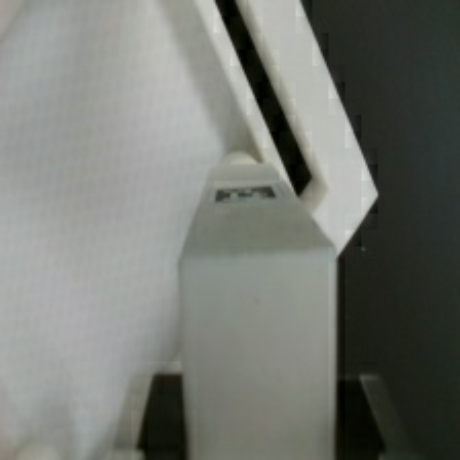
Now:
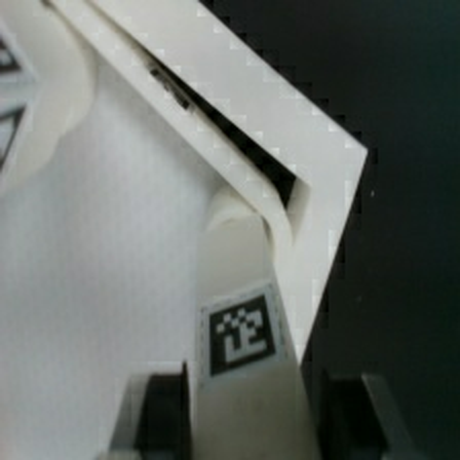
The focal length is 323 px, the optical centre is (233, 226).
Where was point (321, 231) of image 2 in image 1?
[328, 232]
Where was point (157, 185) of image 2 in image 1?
[189, 94]
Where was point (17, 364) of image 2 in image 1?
[0, 163]
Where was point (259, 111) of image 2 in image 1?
[303, 88]
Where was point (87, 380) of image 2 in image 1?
[68, 232]
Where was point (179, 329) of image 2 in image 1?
[173, 245]
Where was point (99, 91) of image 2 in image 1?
out of view
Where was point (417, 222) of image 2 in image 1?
[394, 298]
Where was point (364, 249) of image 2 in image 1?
[348, 290]
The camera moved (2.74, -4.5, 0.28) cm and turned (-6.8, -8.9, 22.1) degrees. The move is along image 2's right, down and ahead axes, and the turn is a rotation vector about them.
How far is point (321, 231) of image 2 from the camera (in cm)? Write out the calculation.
Match in image 1: (328, 232)
Lens distortion: small
With the camera's turn undone = (328, 232) rotated by (6.8, 8.9, -22.1) degrees = (373, 145)
Parallax in y = 145 - 231 = -86 px
Pixels from centre = 145 - 226 = -81 px
Depth = (focal length × move down - pixels from centre × move ahead) / parallax = (323 × (-4.5) - (-81) × 0.28) / (-86) = (-1453.5 - (-22.68)) / (-86) = -1430.82 / (-86) = 16.6 cm
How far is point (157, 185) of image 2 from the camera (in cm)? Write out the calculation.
Match in image 1: (189, 94)
Lens distortion: small, but non-square pixels can throw off triangulation
Depth ≈ 18.4 cm
